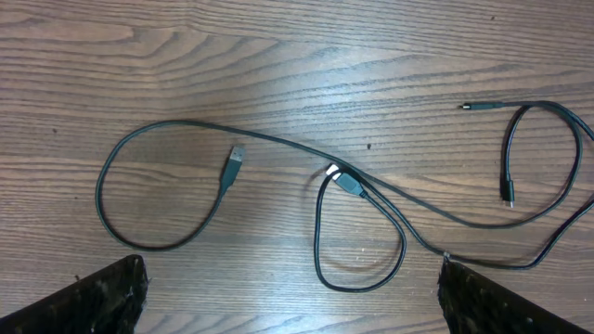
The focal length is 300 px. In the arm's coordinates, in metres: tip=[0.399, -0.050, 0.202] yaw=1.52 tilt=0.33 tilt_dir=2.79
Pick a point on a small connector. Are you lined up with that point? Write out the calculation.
Small connector: at (343, 179)
Spot straight below the gripper: (276, 171)
Offset right in the image ~ 0.067 m
Offset up in the image ~ -0.007 m
Image right, in the arm's axes = (cos(yaw), sin(yaw)) = (cos(1.52), sin(1.52)) = (0.051, 0.999)
Image up, in the arm's axes = (-sin(yaw), cos(yaw)) = (-0.999, 0.051)
Move = offset right * image right + offset up * image up = 0.067 * (0.051, 0.999) + (-0.007) * (-0.999, 0.051) = (0.010, 0.067) m
Goal = tip + move = (0.399, -0.050) + (0.010, 0.067) = (0.409, 0.017) m
Length of the move = sqrt(0.010**2 + 0.067**2) = 0.068 m
Lined up (within 0.02 m)? 0.068 >= 0.02, so no
